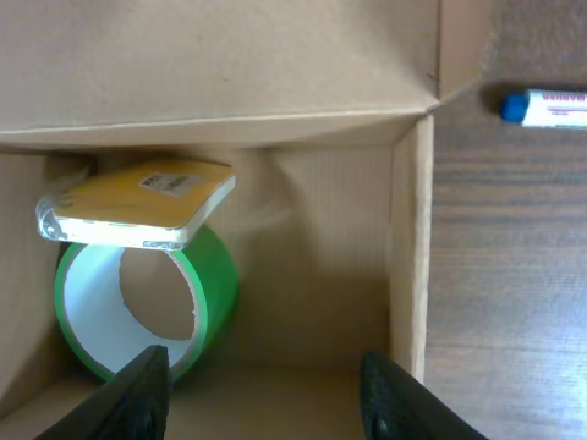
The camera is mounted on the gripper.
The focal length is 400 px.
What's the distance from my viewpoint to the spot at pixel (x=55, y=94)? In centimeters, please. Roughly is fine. 14 cm
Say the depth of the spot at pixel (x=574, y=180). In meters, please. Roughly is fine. 0.20 m
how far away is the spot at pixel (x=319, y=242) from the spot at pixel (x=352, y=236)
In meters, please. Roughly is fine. 0.02 m
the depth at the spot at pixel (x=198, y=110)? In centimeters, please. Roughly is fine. 13 cm
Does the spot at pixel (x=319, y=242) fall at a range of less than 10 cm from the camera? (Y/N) N
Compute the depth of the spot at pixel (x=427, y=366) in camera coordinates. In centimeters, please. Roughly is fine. 23 cm
